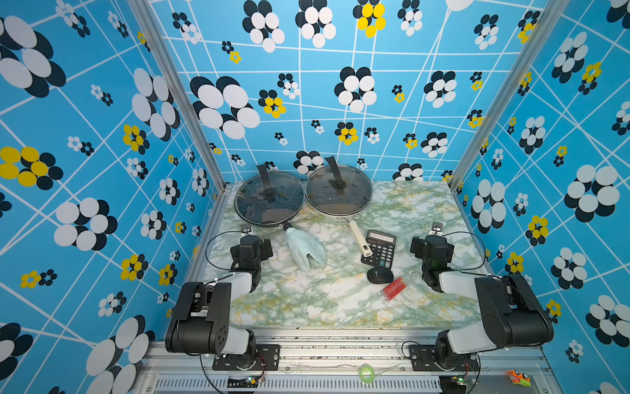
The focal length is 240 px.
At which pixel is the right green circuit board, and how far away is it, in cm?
(451, 383), 71.3 cm
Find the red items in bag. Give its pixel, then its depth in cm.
(391, 290), 87.8 cm
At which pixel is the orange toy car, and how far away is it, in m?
(515, 377), 0.698 m
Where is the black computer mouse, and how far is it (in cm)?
(378, 275), 89.5 cm
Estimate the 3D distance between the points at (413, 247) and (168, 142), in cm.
96.3
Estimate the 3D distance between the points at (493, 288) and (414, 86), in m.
0.736
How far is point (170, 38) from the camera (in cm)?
77.7
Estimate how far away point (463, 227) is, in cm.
106.2
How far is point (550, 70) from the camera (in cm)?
72.8
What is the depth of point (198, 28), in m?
0.756
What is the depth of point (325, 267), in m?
0.953
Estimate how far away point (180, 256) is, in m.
0.931
